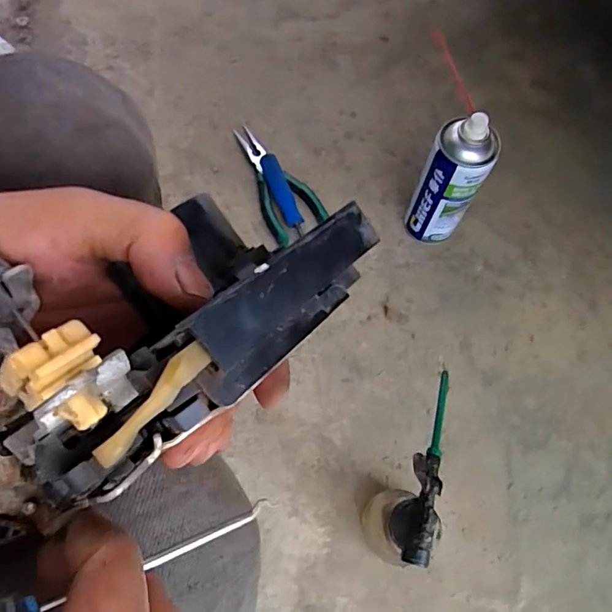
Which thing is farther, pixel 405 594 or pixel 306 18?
pixel 306 18

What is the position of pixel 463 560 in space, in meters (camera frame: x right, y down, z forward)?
(0.159, 0.258, 0.493)

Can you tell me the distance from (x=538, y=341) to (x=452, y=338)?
3.92 inches

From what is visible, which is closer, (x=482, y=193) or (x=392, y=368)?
(x=392, y=368)

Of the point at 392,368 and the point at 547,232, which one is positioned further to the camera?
the point at 547,232

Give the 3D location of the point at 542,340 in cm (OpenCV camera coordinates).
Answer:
(27.6, 4.0, 57.0)

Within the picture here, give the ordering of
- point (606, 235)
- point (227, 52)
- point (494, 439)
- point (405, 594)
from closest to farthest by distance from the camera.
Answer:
point (405, 594), point (494, 439), point (606, 235), point (227, 52)

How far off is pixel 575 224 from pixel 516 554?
1.330 ft

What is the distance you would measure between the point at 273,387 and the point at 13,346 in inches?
3.58

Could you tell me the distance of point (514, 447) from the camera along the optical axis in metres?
0.542

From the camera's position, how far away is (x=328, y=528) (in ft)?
1.653

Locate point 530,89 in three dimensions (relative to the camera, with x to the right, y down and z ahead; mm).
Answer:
(329, -318, 716)

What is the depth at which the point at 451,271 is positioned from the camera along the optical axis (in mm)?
607

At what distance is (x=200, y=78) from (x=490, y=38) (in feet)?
1.472

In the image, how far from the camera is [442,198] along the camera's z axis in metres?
0.534

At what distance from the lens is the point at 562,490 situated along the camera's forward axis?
0.523 metres

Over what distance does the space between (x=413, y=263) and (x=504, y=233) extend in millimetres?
124

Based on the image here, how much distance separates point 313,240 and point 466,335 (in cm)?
46.0

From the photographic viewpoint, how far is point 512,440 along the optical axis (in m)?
0.543

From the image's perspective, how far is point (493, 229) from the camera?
0.623 meters

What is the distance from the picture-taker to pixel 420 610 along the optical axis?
47.7cm

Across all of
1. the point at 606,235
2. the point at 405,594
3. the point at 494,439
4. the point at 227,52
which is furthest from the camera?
the point at 227,52

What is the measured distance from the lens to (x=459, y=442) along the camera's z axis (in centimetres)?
54.2
